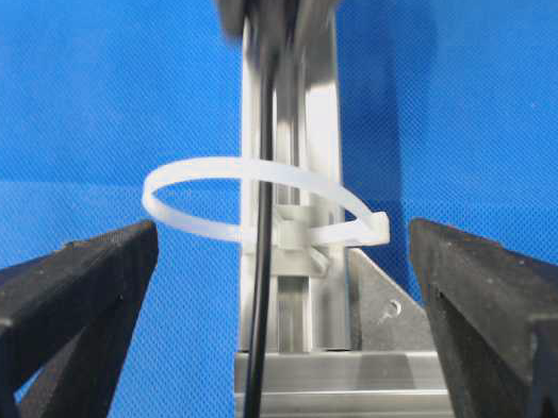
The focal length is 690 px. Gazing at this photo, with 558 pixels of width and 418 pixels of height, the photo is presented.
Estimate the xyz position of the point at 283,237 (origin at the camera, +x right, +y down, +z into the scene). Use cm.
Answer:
(0.1, 0.8, 18.7)

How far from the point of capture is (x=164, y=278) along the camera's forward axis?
21.9cm

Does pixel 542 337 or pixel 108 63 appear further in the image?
pixel 108 63

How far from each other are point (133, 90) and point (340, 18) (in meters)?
0.081

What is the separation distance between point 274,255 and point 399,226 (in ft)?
0.183

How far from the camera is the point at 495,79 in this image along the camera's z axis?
248mm

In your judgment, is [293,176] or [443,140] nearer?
[293,176]

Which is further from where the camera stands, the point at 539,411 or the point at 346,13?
the point at 346,13

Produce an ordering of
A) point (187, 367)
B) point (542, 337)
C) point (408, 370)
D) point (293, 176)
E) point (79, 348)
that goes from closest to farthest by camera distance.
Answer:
1. point (542, 337)
2. point (79, 348)
3. point (293, 176)
4. point (408, 370)
5. point (187, 367)

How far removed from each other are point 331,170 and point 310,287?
3.6 cm

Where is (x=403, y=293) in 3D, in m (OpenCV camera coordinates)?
(0.035, 0.024, 0.194)

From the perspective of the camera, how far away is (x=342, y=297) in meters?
0.188

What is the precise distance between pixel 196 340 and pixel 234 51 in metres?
0.106

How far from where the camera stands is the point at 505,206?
22.8cm

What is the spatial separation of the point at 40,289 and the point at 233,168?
60 millimetres

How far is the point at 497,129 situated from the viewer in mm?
240

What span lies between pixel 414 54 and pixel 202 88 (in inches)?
3.07

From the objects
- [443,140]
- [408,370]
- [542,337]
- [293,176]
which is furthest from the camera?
[443,140]

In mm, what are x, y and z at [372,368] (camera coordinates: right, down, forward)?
(25, 42, 182)

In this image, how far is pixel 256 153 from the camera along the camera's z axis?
0.675 feet

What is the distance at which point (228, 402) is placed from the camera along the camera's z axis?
205 millimetres

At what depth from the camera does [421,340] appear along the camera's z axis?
18.8cm

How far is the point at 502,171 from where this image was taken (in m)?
0.233
